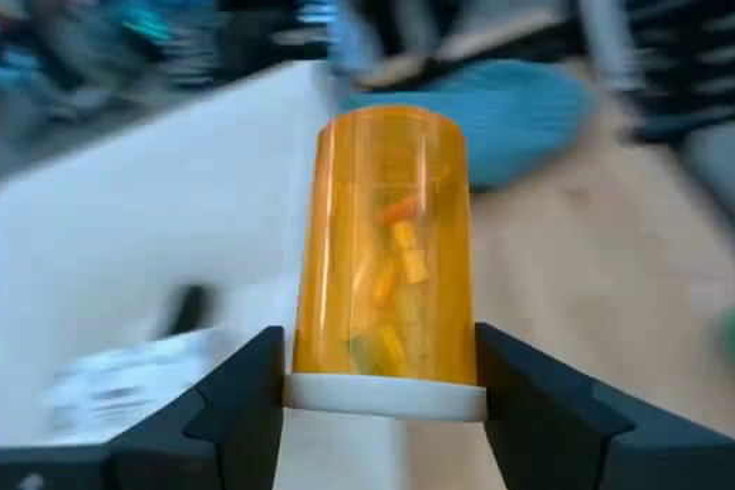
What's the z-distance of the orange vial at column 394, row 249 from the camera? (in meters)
about 0.098 m

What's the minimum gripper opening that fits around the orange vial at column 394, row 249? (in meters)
about 0.038 m

